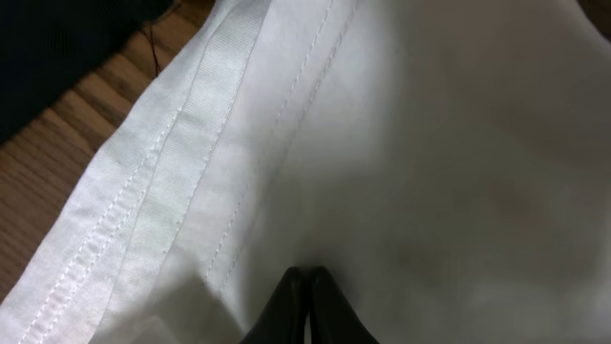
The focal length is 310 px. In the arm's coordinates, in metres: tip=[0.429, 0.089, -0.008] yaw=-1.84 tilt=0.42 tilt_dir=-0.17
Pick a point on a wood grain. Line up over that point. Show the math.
Wood grain: pixel (48, 153)
Going straight down, the gripper lands at: (304, 280)
Gap right in the picture ~ -0.085 m
Gap up in the picture ~ 0.040 m
Picture right, in the arm's axes = (cos(yaw), sin(yaw)) = (cos(-1.84), sin(-1.84)) = (-0.266, -0.964)
Picture up, in the arm's axes = (-sin(yaw), cos(yaw)) = (0.964, -0.266)
Move = gap right * picture right + gap up * picture up = -0.085 * (-0.266, -0.964) + 0.040 * (0.964, -0.266) = (0.061, 0.071) m
Target = tip + move = (0.429, 0.089) + (0.061, 0.071) = (0.490, 0.160) m
Length of the move = sqrt(0.061**2 + 0.071**2) = 0.094 m
Lined up before moving (within 0.02 m)? 0.094 >= 0.02, so no
